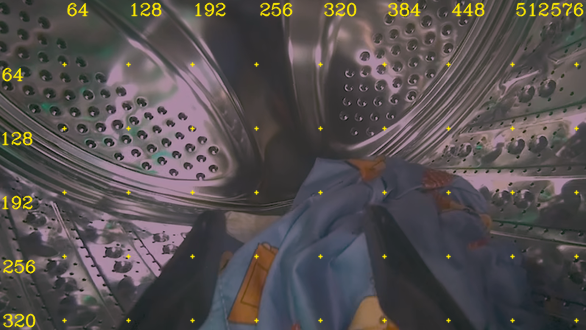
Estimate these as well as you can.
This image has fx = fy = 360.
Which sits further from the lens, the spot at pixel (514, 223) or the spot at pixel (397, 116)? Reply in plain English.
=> Of the pair the spot at pixel (397, 116) and the spot at pixel (514, 223), the one farther out is the spot at pixel (397, 116).
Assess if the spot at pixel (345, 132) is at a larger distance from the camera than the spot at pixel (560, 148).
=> Yes.
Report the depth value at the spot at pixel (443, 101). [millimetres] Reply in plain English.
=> The distance between the lens and the spot at pixel (443, 101) is 323 mm.
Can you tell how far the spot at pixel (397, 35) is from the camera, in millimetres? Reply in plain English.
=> As far as I can tell, the spot at pixel (397, 35) is 307 mm from the camera.
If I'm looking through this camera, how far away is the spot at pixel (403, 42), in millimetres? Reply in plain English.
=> The camera's distance to the spot at pixel (403, 42) comes out to 308 mm.
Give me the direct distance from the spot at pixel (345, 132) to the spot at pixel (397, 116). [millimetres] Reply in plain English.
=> The Euclidean distance from the spot at pixel (345, 132) to the spot at pixel (397, 116) measures 52 mm.
